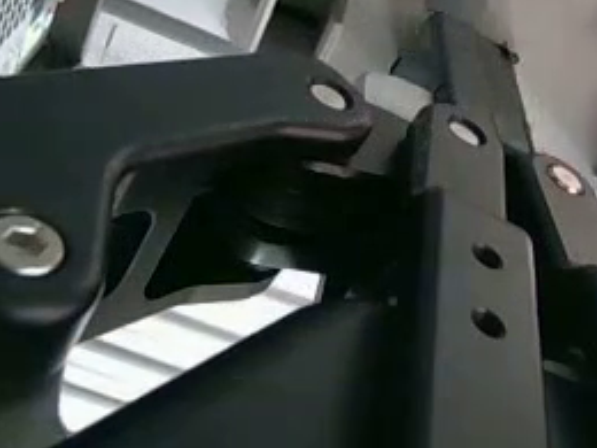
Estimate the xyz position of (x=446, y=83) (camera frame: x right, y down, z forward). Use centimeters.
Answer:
(2.4, -2.2, 14.3)

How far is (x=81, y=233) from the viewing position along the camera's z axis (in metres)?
0.081

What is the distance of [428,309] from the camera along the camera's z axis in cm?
8.5

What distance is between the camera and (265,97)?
0.363ft

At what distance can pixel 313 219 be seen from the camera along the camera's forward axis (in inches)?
4.56

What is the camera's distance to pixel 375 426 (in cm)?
8.0

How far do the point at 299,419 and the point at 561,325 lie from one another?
0.044 m

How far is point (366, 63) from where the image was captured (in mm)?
367

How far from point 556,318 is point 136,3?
0.974ft

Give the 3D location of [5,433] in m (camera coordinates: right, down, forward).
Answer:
(-0.023, 0.016, 0.076)

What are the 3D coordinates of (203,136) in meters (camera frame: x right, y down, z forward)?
(-0.010, -0.010, 0.100)

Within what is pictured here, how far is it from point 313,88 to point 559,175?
38 millimetres

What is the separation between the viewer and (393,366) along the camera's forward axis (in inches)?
3.32

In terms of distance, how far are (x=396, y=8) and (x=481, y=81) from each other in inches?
8.33

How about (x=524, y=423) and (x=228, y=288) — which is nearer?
(x=524, y=423)

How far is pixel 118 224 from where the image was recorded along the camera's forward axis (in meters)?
0.106

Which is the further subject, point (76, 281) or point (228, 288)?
point (228, 288)

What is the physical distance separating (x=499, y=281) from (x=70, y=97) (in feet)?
0.158

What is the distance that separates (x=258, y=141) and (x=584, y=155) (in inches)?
11.95

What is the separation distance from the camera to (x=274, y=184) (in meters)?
0.113
